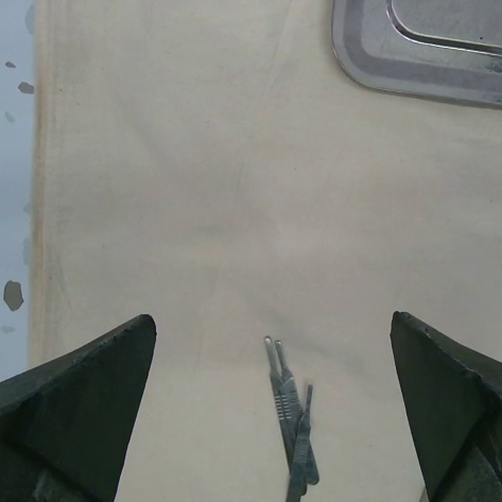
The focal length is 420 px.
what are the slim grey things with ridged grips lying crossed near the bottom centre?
Scalpel handles
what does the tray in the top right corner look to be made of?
Shiny metal, likely steel
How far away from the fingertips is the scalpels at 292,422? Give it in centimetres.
About 19.3 centimeters
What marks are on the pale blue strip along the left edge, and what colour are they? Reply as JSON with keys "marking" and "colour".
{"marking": "irregular spots or chips", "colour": "grey"}
